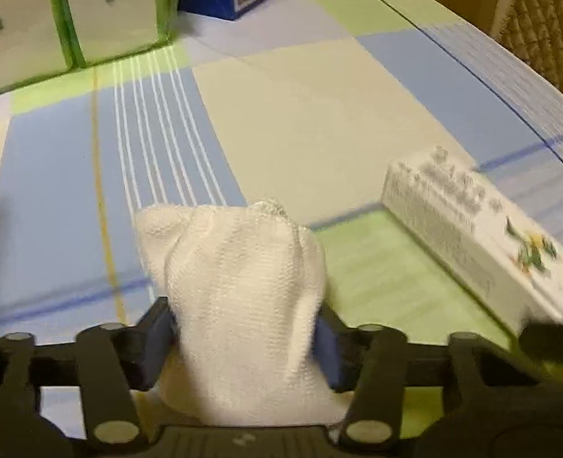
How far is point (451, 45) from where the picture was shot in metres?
0.35

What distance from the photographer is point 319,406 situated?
0.409 feet

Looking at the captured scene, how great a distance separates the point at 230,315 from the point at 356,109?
201 mm

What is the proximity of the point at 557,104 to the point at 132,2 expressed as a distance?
14.34 inches

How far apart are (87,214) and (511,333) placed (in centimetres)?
22.8

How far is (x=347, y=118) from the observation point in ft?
0.91

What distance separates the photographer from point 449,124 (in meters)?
0.28

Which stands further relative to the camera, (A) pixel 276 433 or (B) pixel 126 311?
(B) pixel 126 311

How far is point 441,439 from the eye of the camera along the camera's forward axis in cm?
5.9

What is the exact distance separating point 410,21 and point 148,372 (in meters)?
0.40

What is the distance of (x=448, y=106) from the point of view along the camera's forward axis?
0.29 meters

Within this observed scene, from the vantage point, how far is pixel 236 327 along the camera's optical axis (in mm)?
125

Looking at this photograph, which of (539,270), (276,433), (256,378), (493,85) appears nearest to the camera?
(276,433)

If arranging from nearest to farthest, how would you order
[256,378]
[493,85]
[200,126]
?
[256,378] < [200,126] < [493,85]

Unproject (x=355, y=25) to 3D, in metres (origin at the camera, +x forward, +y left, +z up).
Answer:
(0.366, -0.072, 0.188)

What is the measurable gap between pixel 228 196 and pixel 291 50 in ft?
0.55

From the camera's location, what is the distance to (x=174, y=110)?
0.28 meters

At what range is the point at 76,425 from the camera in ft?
0.49

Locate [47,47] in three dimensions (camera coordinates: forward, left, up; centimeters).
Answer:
(28.5, 18.5, 14.4)

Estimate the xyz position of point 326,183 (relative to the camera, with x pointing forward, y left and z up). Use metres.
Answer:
(0.240, -0.025, 0.026)

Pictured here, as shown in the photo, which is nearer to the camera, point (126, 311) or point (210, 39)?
point (126, 311)

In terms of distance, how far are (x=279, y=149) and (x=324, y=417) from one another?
16.9 cm

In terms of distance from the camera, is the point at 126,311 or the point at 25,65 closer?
the point at 126,311
